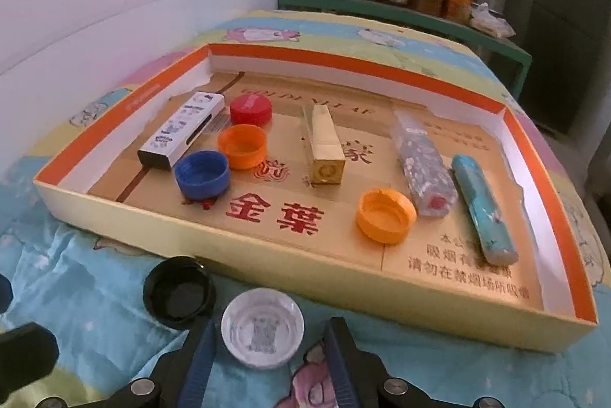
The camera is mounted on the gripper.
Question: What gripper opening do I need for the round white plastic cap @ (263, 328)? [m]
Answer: around 0.031 m

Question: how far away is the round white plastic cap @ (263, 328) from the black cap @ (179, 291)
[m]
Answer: around 0.042 m

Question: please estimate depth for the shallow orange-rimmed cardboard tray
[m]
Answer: around 0.114 m

